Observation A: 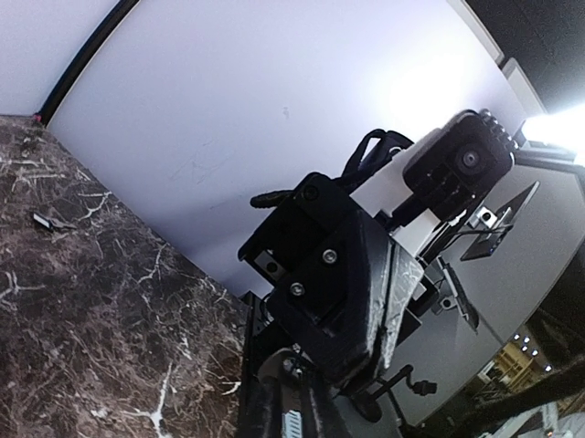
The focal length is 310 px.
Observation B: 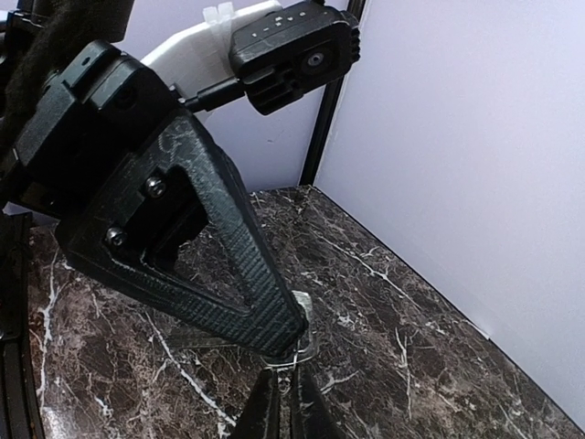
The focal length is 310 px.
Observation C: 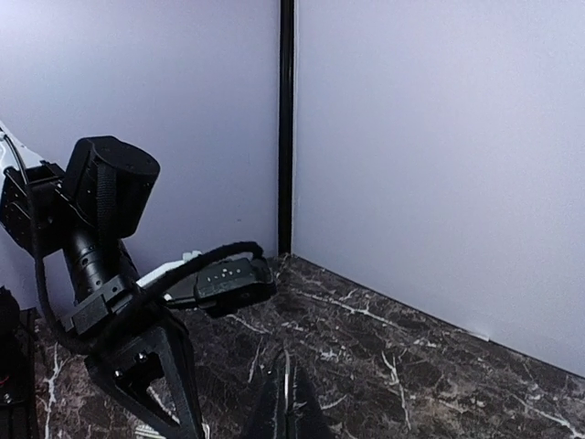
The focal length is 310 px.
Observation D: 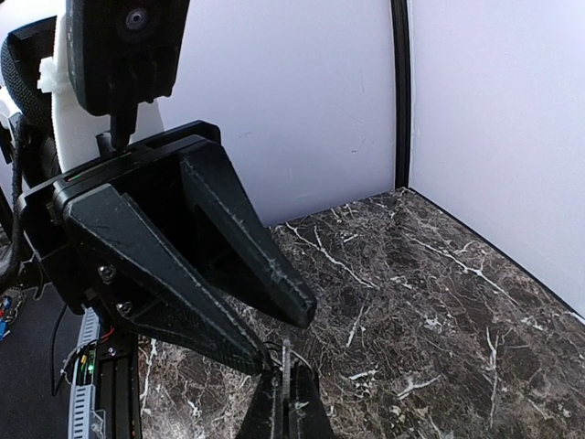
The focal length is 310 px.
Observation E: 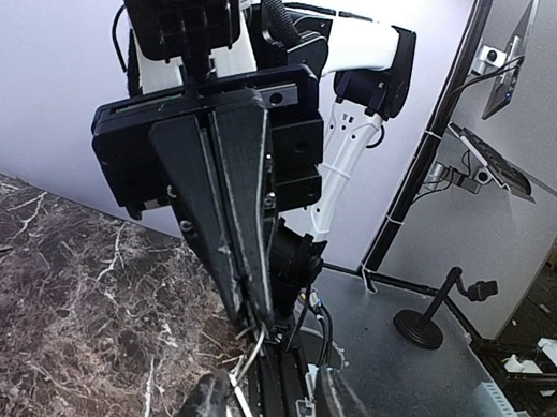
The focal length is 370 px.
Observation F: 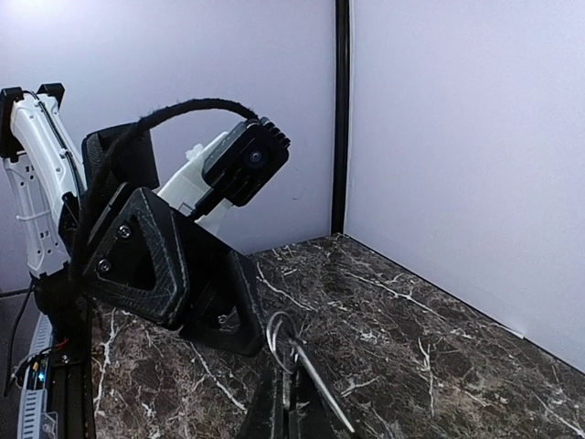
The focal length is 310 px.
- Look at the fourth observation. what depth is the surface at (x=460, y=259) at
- 54.3 centimeters
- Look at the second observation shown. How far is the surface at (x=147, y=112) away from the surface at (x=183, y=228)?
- 4.6 centimeters
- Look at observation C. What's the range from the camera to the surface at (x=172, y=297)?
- 20.3 centimeters
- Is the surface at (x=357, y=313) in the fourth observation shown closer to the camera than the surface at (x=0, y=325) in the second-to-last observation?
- no
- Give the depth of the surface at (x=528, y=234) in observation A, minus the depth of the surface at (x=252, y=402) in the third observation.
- 63.9 centimeters
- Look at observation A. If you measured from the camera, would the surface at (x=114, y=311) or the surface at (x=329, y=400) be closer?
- the surface at (x=329, y=400)
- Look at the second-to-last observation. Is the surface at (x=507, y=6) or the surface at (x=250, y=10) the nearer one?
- the surface at (x=250, y=10)
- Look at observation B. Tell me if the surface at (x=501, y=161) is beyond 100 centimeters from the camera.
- no
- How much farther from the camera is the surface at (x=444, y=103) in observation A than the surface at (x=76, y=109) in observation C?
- 16.5 centimeters
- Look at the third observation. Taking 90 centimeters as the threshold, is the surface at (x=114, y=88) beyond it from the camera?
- no
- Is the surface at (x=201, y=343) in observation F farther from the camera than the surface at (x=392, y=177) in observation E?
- no
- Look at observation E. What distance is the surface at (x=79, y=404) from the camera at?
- 28.7 centimeters
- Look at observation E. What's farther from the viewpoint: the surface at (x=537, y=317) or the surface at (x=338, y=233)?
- the surface at (x=537, y=317)
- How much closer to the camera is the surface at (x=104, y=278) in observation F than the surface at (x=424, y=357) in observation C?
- 32.2 centimeters
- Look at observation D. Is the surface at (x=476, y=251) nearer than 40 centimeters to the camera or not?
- no
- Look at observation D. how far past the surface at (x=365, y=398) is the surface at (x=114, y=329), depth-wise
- 13.4 centimeters
